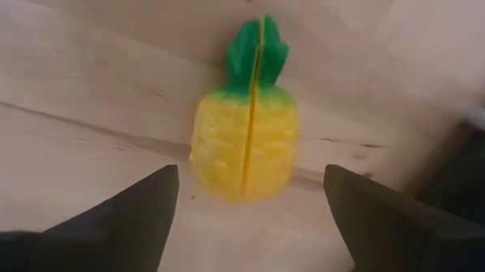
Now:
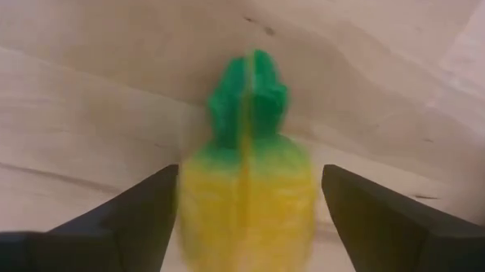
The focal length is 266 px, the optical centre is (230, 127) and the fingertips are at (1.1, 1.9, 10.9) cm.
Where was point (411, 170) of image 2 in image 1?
[361, 122]
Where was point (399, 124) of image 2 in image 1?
[350, 82]
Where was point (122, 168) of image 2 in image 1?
[130, 116]
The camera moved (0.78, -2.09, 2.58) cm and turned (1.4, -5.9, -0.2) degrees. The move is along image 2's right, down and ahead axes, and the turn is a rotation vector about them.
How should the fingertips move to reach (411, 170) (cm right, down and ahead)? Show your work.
Same point in image 1: (361, 122)
Lens distortion: small
Corrected for the turn = (361, 122) rotated by (-1.4, 5.9, 0.2) degrees = (397, 129)
Shift in y = 129 − 170 = -41 px
Pixels from centre = 129 − 127 = 2 px
Depth = (focal length × move down − pixels from centre × move ahead) ÷ shift = (266 × (-2.09) − 2 × 2.58) ÷ (-41) = (-555.94 − 5.16) ÷ (-41) = -561.1 ÷ (-41) = 13.7 cm
Right of the camera ≈ 9.5 cm
Down from the camera ≈ 2.3 cm
From the fingertips = (right, down, depth) − fingertips = (9.5, 2.3, 13.7) − (1.1, 1.9, 10.9) = (8.4, 0.4, 2.8) cm
Would the fingertips close on that exact spot? no
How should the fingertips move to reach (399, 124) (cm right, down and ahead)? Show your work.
Same point in image 1: (350, 82)
Lens distortion: small
Corrected for the turn = (350, 82) rotated by (-1.4, 5.9, 0.2) degrees = (384, 87)
Shift in y = 87 − 124 = -37 px
Pixels from centre = 87 − 127 = -40 px
Depth = (focal length × move down − pixels from centre × move ahead) ÷ shift = (266 × (-2.09) − (-40) × 2.58) ÷ (-37) = (-555.94 − (-103.2)) ÷ (-37) = -452.74 ÷ (-37) = 12.2 cm
Right of the camera ≈ 7.9 cm
Down from the camera ≈ -0.2 cm
From the fingertips = (right, down, depth) − fingertips = (7.9, -0.2, 12.2) − (1.1, 1.9, 10.9) = (6.8, -2.1, 1.3) cm
Would the fingertips close on that exact spot? no
